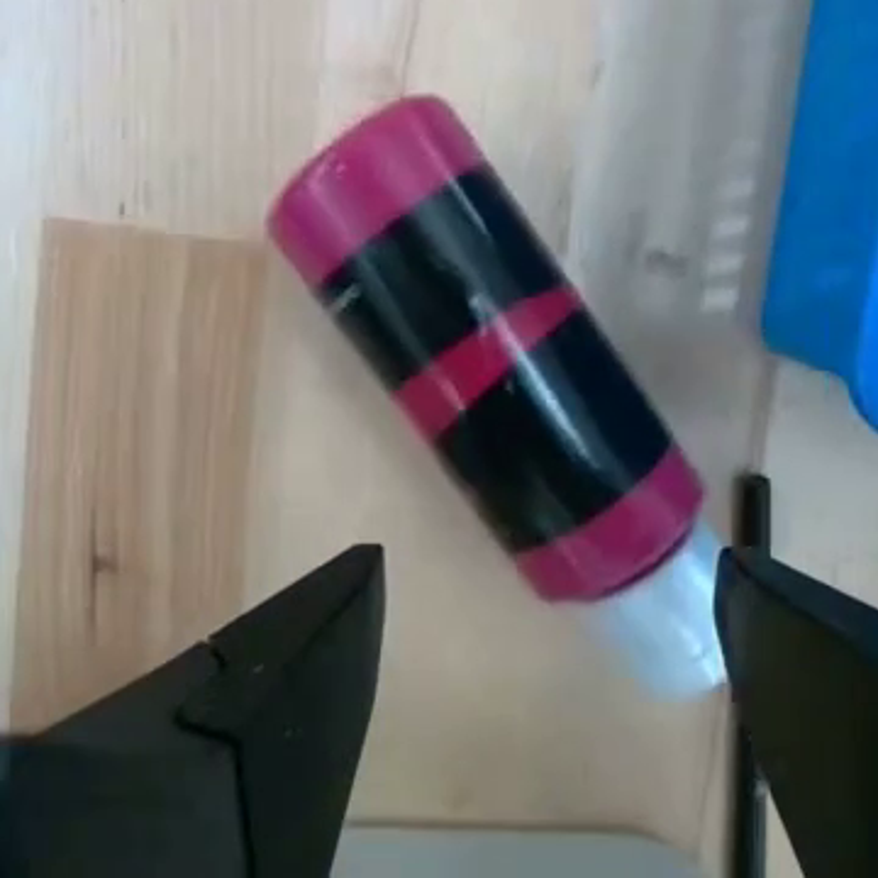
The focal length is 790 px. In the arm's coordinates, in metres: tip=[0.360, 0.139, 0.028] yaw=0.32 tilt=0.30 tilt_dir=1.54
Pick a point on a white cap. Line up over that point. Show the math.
White cap: pixel (654, 618)
Spot straight below the gripper: (544, 564)
Error right in the picture ≈ 0.019 m
Error up in the picture ≈ -0.010 m
Picture right, in the arm's axes = (cos(yaw), sin(yaw)) = (cos(0.32), sin(0.32)) = (0.949, 0.315)
Picture up, in the arm's axes = (-sin(yaw), cos(yaw)) = (-0.315, 0.949)
Move = error right × picture right + error up × picture up = 0.019 × (0.949, 0.315) + (-0.010) × (-0.315, 0.949) = (0.021, -0.004) m
Target = tip + move = (0.360, 0.139) + (0.021, -0.004) = (0.381, 0.135) m
Length of the move = √(0.021² + (-0.004)²) = 0.021 m
Lined up already (within 0.02 m)? 0.021 ≥ 0.02, so no
